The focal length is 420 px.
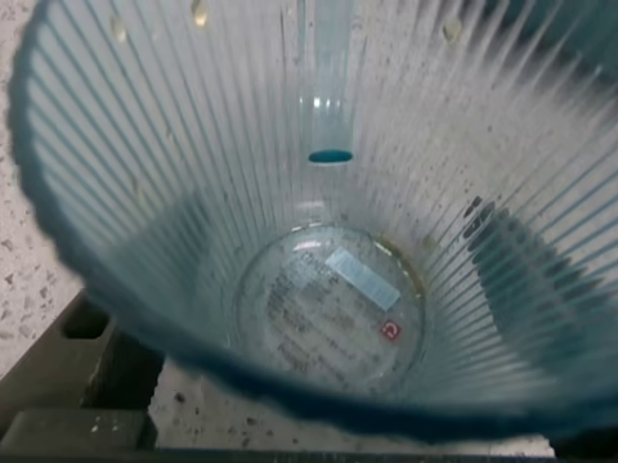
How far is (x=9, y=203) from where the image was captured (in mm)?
157

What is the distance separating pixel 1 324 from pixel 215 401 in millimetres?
78

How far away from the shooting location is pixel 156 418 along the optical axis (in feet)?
0.405

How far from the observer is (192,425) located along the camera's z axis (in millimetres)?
123

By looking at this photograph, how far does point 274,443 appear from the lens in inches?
4.80

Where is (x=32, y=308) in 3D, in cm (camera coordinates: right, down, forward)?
(-9.4, 2.6, 13.8)

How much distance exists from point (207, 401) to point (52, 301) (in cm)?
6.5

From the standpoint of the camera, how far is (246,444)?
0.121 meters

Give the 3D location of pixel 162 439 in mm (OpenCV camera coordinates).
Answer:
(-43, 61, 121)

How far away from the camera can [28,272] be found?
0.144 metres

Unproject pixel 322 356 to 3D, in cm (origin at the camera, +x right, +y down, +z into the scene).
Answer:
(0.4, 3.9, 13.0)

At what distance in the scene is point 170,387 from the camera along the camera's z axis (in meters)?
0.128

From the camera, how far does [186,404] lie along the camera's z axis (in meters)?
0.126

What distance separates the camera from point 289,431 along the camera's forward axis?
123 mm
